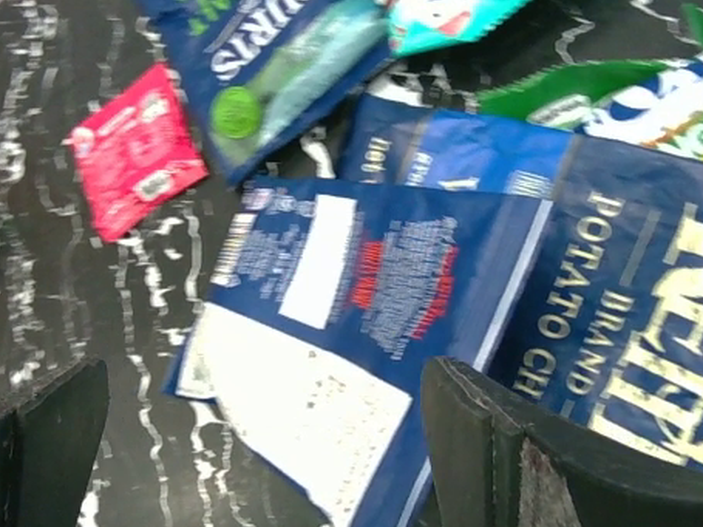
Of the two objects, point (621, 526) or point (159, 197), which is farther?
point (159, 197)

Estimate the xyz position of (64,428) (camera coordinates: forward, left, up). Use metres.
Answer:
(0.113, 0.057, -0.032)

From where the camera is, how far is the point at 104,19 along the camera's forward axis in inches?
18.26

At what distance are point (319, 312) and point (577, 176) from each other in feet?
0.392

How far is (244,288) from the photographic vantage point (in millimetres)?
299

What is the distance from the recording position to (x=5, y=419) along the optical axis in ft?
0.299

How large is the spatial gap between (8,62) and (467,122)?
0.426m

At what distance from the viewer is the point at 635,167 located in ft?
0.753

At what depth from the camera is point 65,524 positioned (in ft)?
0.372

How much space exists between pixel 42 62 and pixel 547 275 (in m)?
0.437

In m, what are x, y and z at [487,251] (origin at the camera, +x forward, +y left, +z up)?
(0.212, -0.046, 0.004)

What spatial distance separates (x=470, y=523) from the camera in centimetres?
11.4

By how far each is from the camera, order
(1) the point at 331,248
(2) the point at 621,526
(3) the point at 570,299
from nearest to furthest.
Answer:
(2) the point at 621,526, (3) the point at 570,299, (1) the point at 331,248

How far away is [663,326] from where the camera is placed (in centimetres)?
22.1

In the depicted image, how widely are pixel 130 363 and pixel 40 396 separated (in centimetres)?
26.9

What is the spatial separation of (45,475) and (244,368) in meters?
0.183

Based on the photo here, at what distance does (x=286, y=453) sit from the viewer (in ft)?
0.859

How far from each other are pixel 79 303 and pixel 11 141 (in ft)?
0.570

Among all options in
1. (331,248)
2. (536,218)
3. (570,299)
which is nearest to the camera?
(536,218)

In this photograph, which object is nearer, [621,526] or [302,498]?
[621,526]

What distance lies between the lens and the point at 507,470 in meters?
0.098

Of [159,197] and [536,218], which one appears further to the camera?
[159,197]

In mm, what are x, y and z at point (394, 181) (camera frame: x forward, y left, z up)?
(270, -18, 35)
